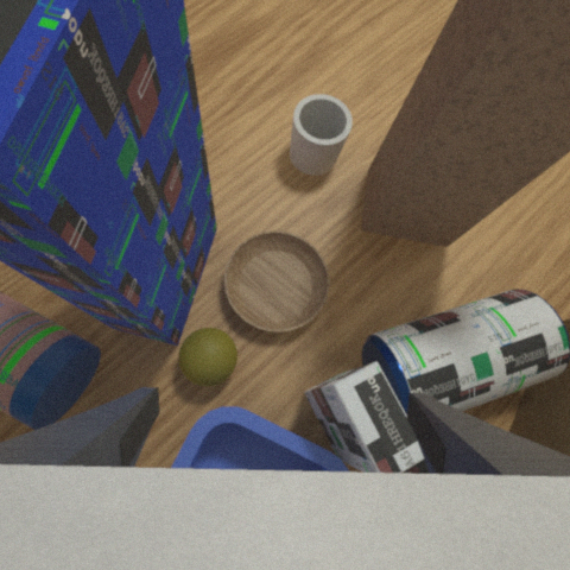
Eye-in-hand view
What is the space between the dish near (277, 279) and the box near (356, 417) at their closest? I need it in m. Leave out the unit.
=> 0.042
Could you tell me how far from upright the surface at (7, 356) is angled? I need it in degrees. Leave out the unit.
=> 86
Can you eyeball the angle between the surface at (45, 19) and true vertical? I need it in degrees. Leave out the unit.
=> 90
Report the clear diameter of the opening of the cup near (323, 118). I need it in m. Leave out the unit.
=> 0.037
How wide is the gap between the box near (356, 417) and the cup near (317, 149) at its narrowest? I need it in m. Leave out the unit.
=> 0.166
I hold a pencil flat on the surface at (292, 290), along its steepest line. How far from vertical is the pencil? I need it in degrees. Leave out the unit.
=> 90
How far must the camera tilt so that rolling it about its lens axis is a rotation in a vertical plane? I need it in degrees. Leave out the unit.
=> 73
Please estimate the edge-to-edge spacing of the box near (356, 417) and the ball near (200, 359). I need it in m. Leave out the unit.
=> 0.053
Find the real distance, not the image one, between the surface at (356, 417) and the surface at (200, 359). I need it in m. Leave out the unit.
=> 0.110
